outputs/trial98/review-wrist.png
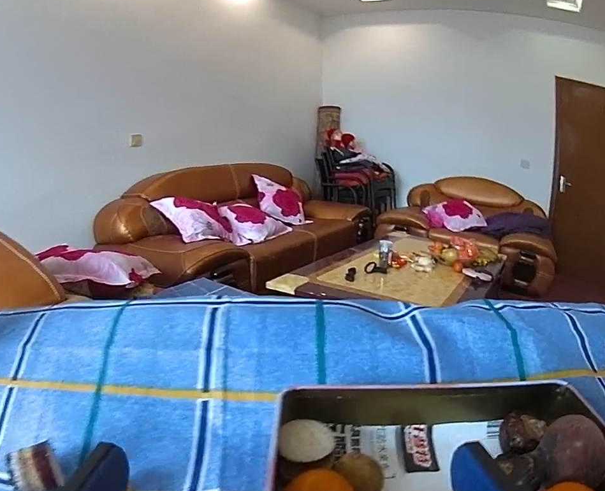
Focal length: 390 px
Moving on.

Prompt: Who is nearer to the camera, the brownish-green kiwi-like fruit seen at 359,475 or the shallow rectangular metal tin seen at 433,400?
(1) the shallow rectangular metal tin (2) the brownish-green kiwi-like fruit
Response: (2) the brownish-green kiwi-like fruit

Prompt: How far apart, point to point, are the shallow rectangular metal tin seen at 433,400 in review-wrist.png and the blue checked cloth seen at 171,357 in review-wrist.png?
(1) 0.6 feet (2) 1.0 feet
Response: (1) 0.6 feet

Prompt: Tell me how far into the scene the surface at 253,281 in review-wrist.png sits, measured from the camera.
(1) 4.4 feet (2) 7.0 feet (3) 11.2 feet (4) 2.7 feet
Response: (2) 7.0 feet

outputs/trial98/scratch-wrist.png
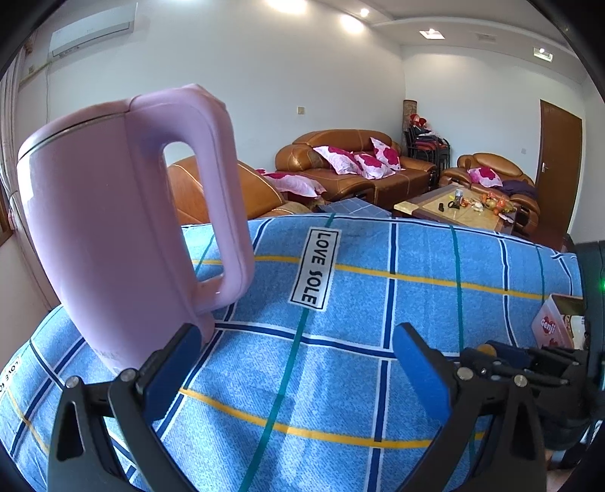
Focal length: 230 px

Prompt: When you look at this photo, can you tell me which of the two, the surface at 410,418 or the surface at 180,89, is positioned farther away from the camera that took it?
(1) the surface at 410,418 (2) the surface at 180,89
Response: (1) the surface at 410,418

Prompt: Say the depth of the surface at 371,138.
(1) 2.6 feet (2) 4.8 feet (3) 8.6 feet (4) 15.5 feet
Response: (3) 8.6 feet

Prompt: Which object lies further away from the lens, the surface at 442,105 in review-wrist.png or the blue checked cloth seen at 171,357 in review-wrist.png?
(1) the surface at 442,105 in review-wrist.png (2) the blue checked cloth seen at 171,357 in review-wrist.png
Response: (1) the surface at 442,105 in review-wrist.png

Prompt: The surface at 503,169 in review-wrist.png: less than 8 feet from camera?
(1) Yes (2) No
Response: (2) No

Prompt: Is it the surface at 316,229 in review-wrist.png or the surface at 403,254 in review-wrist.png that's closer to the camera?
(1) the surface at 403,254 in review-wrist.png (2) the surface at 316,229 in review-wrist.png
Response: (1) the surface at 403,254 in review-wrist.png

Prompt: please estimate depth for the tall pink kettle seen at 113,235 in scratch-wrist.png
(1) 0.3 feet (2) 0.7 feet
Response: (1) 0.3 feet

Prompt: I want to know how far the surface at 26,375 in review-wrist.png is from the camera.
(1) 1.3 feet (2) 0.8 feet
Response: (2) 0.8 feet

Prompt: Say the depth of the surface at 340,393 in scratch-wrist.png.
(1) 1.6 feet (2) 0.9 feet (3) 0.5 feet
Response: (3) 0.5 feet

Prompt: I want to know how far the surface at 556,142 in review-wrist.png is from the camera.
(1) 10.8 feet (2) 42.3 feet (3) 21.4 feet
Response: (1) 10.8 feet

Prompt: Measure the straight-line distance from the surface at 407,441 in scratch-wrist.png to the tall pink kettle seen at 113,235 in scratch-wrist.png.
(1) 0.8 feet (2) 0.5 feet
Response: (1) 0.8 feet

